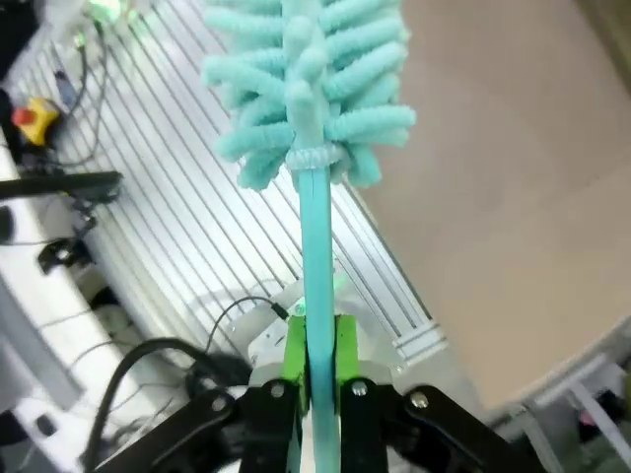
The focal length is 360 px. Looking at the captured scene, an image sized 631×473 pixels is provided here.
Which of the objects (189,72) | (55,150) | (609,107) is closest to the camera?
(609,107)

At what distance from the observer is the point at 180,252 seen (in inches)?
23.72

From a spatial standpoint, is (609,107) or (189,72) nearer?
(609,107)

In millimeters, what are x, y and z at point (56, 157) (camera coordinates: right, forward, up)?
(-546, 599, 180)

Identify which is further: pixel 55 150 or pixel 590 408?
pixel 590 408

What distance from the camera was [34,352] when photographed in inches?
22.71

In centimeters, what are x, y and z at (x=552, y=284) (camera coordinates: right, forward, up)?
(30.5, 38.9, -5.4)

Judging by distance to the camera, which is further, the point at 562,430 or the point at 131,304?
the point at 562,430

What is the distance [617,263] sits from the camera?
0.367 metres

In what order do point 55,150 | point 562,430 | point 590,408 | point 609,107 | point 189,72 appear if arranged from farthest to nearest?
point 562,430 > point 590,408 > point 55,150 > point 189,72 > point 609,107

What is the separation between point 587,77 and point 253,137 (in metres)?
0.465

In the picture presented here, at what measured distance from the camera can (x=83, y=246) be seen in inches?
24.65

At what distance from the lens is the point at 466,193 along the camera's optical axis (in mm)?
385

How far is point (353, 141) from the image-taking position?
10.8 cm

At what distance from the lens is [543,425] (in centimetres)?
125.6

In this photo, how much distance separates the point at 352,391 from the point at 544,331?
0.431 metres

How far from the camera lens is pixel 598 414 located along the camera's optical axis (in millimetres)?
969

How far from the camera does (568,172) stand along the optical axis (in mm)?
359

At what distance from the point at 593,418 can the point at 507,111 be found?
1.447m

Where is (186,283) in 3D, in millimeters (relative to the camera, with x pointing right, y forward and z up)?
(-232, 612, -73)

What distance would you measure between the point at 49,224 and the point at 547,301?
846mm

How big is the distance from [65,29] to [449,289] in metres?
0.786

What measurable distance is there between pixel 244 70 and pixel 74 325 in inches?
25.86
